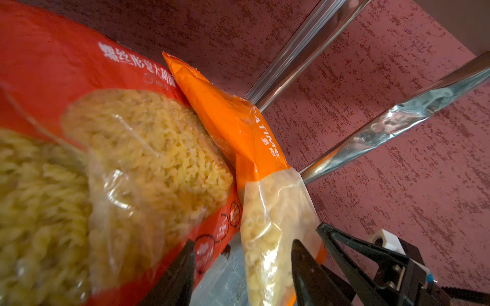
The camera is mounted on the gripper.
1. The red bag at x=79, y=79: left or right of the hand?
For the red bag at x=79, y=79, it's left.
2. How far forward must the end effector still travel before its fingertips draw level with the red bag at x=79, y=79 (centimetres)? Round it.
5 centimetres along the approach axis.
3. How much up or down, in end-effector terms, separates the jaws' aim from the red bag at x=79, y=79 (centimetres)? Round it.
Target offset 8 centimetres up.
